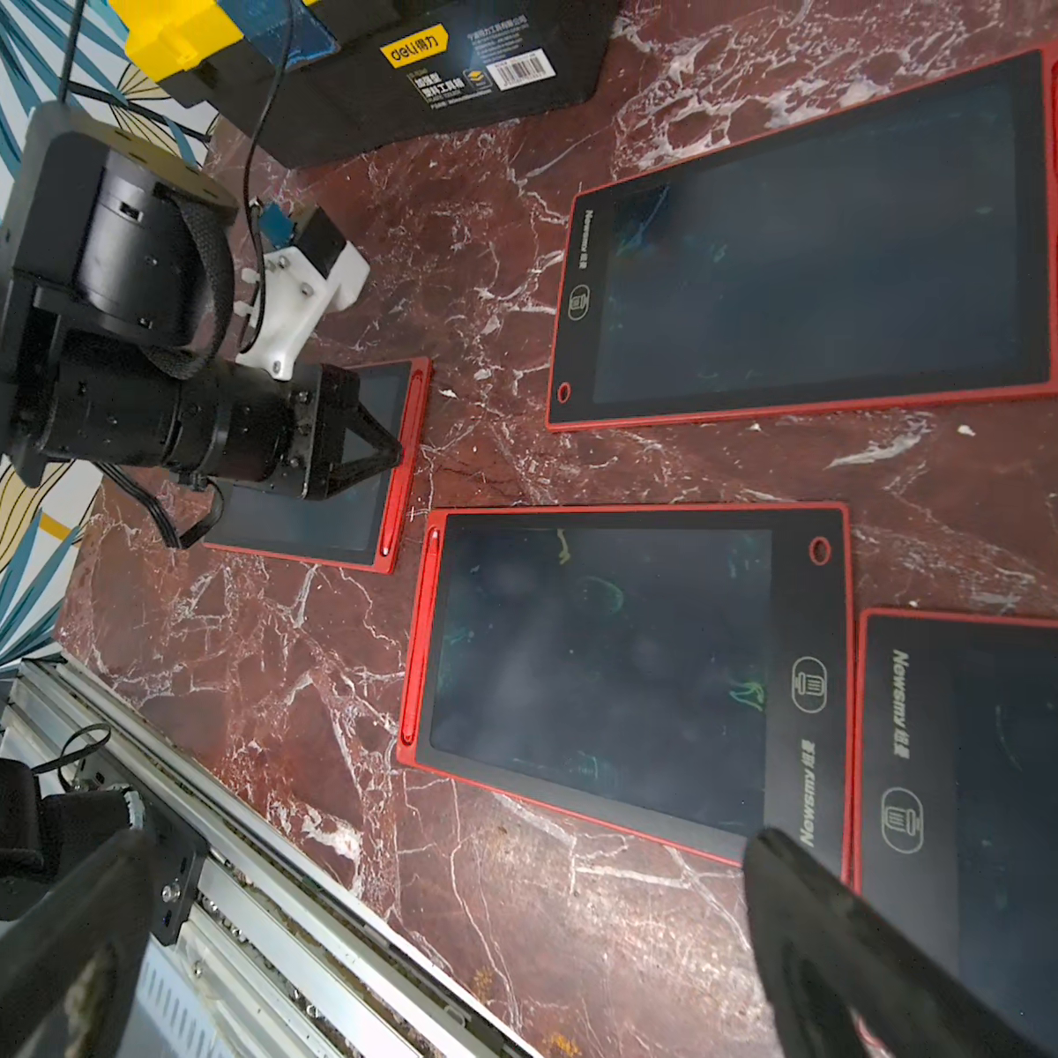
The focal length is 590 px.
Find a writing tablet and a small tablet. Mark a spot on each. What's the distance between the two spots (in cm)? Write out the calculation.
Writing tablet: at (873, 258), depth: about 26.4 cm
Small tablet: at (626, 670), depth: about 28.7 cm
Difference across the image: about 20.4 cm
Depth difference = 28.7 - 26.4 = 2.3 cm
Distance = sqrt(difference across the image^2 + depth difference^2) = sqrt(20.4^2 + 2.3^2) = 20.5 cm
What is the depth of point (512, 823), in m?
0.307
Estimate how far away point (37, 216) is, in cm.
20.5
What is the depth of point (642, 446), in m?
0.312
